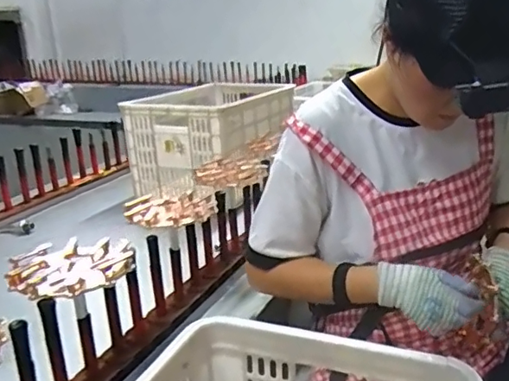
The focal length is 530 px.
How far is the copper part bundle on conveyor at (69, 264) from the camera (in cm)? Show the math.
Edges: (6, 283), (134, 253)
Physical span ≈ 16.4 cm
Span in pixels = sqrt((134 - 6)^2 + (283 - 253)^2) = 131 px
Depth = focal length * physical span / span in pixels = 530 * 16.4 / 131 = 66.4 cm
